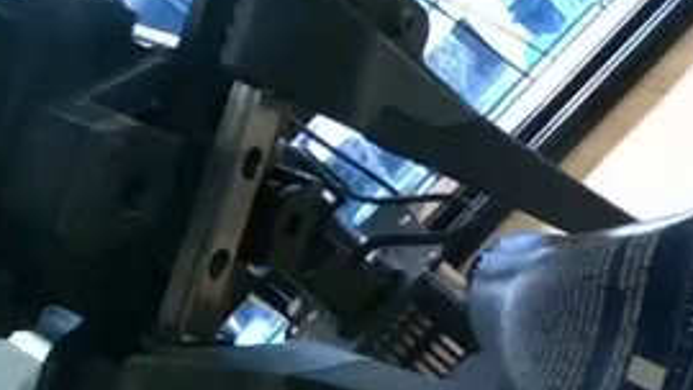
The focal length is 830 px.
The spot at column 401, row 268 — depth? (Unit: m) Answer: 0.574
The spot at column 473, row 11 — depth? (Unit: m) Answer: 3.404
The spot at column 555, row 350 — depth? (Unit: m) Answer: 0.112
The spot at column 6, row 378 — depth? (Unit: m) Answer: 3.396
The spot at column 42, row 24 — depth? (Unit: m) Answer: 0.147
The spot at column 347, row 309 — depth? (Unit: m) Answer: 0.578
